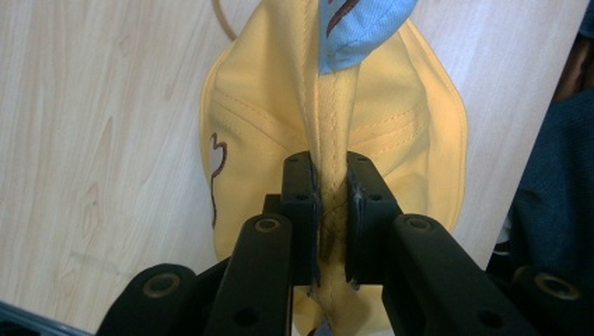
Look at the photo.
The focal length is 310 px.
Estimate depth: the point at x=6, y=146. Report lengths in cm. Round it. 33 cm
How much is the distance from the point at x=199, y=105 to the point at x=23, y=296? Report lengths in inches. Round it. 12 in
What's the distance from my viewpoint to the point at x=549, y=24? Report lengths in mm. 274 mm
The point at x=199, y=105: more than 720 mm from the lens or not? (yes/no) no
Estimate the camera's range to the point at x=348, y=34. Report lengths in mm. 78 mm
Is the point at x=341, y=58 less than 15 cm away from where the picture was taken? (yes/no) yes
